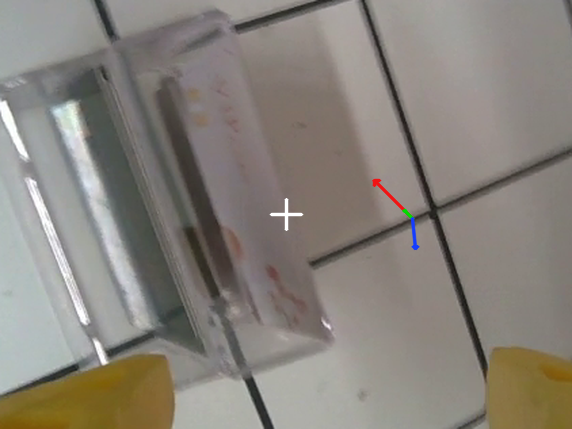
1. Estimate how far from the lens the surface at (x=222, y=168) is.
0.165 m
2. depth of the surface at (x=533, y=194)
0.244 m
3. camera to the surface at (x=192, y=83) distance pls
0.163 m
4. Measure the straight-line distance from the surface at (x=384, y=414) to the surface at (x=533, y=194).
0.121 m
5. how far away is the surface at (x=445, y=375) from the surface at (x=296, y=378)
0.070 m
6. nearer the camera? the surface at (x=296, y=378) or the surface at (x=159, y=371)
The surface at (x=159, y=371)
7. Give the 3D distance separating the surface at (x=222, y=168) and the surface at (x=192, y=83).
0.028 m
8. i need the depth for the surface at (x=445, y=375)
0.243 m
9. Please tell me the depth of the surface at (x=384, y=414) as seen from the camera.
0.238 m
